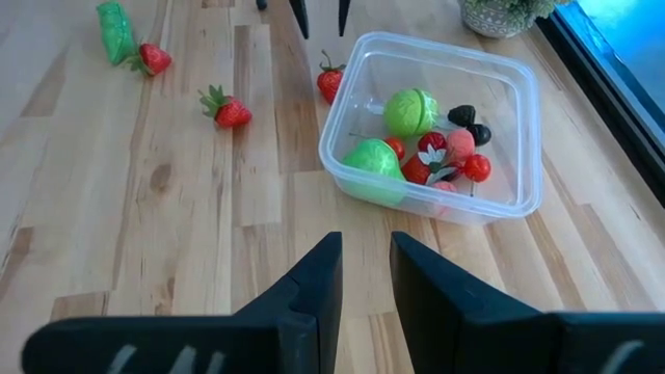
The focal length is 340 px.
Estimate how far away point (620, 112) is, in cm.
37.6
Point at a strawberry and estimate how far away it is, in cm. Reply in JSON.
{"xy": [232, 115], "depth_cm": 32.9}
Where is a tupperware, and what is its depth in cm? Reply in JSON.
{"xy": [432, 60], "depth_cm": 34.6}
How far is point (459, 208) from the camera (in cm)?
25.3
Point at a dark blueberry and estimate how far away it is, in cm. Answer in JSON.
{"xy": [462, 113], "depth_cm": 33.7}
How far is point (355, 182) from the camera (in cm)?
26.0
